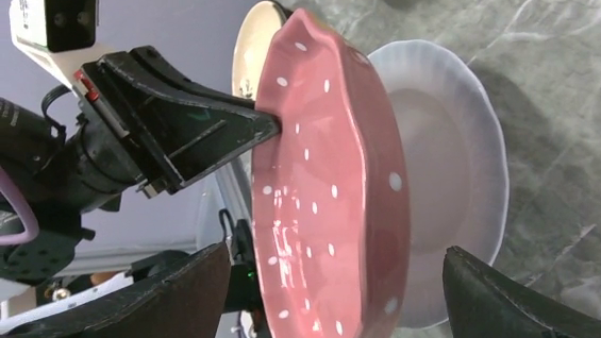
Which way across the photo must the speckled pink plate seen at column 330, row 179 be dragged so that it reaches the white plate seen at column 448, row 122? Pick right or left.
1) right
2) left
1)
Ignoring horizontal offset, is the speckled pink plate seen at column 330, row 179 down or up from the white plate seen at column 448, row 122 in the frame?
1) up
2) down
2)
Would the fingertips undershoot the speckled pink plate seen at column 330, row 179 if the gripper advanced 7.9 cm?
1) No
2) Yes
1)
